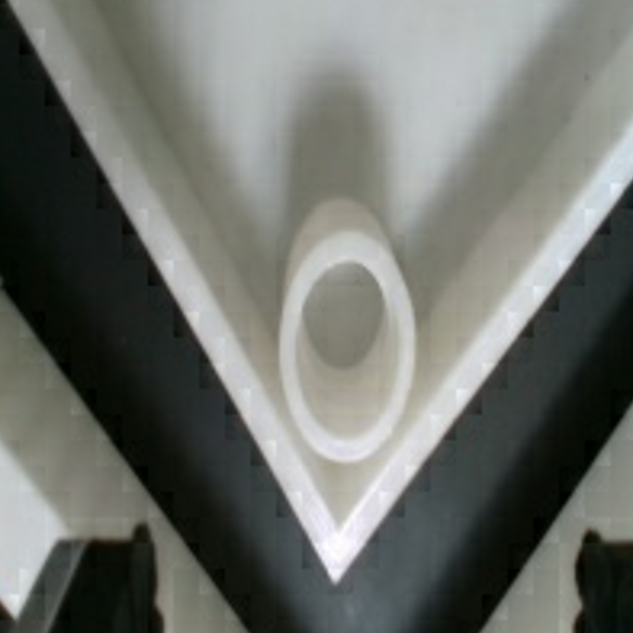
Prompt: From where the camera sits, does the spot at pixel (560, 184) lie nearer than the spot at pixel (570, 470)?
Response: Yes.

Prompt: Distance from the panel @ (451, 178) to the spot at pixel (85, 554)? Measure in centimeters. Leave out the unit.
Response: 10.6

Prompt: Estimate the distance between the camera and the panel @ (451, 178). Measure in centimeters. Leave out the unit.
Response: 14.2

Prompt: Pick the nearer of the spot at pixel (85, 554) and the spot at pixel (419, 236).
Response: spot at pixel (85, 554)

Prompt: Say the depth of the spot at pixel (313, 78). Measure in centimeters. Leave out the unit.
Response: 13.6

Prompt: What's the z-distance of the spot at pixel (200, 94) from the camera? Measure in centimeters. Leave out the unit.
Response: 13.5

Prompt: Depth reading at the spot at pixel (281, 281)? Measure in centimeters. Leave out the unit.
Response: 14.6

